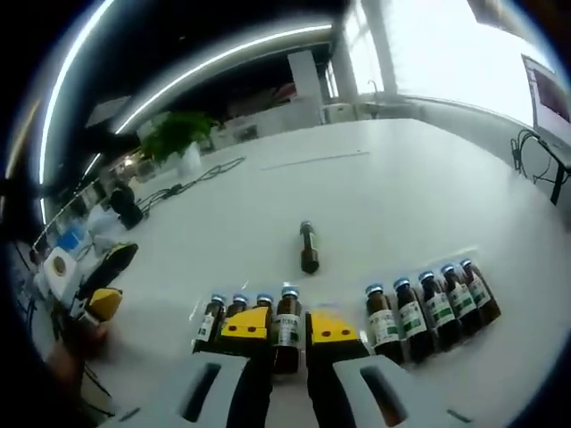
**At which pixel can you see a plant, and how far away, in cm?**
(174, 137), 65.4 cm

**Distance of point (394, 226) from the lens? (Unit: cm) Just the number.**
21.2

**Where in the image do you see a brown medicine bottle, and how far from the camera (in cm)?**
(286, 327), 10.5 cm

